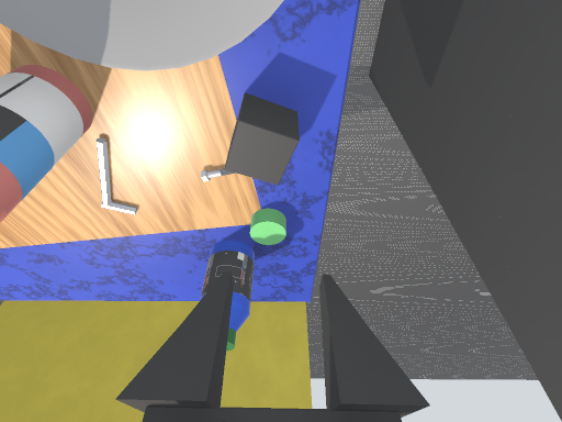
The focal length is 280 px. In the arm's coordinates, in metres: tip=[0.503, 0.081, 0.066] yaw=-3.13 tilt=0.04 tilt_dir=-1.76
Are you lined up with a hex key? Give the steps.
Hex key: at (105, 180)
Spot straight below the gripper: (278, 163)
Gap right in the image ≈ -0.157 m
Gap up in the image ≈ -0.049 m
Image right, in the arm's axes = (cos(yaw), sin(yaw)) = (cos(-3.13), sin(-3.13)) = (-1.000, -0.012)
Image up, in the arm's axes = (-sin(yaw), cos(yaw)) = (0.012, -1.000)
Move = gap right × image right + gap up × image up = -0.157 × (-1.000, -0.012) + (-0.049) × (0.012, -1.000) = (0.156, 0.051) m
Target = tip + move = (0.503, 0.081) + (0.156, 0.051) = (0.659, 0.132) m
Distance to move = √(0.156² + 0.051²) = 0.164 m
Lined up (within 0.02 m)? 0.164 ≥ 0.02, so no
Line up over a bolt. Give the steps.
Bolt: at (214, 174)
Spot straight below the gripper: (278, 163)
Gap right in the image ≈ -0.056 m
Gap up in the image ≈ -0.038 m
Image right, in the arm's axes = (cos(yaw), sin(yaw)) = (cos(-3.13), sin(-3.13)) = (-1.000, -0.012)
Image up, in the arm's axes = (-sin(yaw), cos(yaw)) = (0.012, -1.000)
Move = gap right × image right + gap up × image up = -0.056 × (-1.000, -0.012) + (-0.038) × (0.012, -1.000) = (0.056, 0.039) m
Target = tip + move = (0.503, 0.081) + (0.056, 0.039) = (0.559, 0.120) m
Distance to move = √(0.056² + 0.039²) = 0.068 m
Lined up to begin with (within 0.02 m)? 0.068 ≥ 0.02, so no
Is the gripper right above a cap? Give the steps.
Cap: at (268, 226)
Spot straight below the gripper: (278, 163)
Gap right in the image ≈ -0.009 m
Gap up in the image ≈ -0.094 m
Image right, in the arm's axes = (cos(yaw), sin(yaw)) = (cos(-3.13), sin(-3.13)) = (-1.000, -0.012)
Image up, in the arm's axes = (-sin(yaw), cos(yaw)) = (0.012, -1.000)
Move = gap right × image right + gap up × image up = -0.009 × (-1.000, -0.012) + (-0.094) × (0.012, -1.000) = (0.008, 0.094) m
Target = tip + move = (0.503, 0.081) + (0.008, 0.094) = (0.511, 0.175) m
Distance to move = √(0.008² + 0.094²) = 0.094 m
Lined up (within 0.02 m)? 0.094 ≥ 0.02, so no
